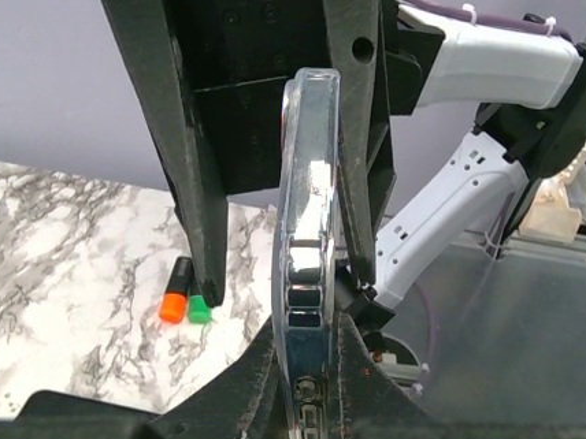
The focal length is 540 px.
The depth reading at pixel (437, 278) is 78.7 centimetres.
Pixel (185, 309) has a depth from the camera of 67.3 centimetres.
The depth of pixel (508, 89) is 42.2 centimetres.
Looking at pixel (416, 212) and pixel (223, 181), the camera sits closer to pixel (223, 181).
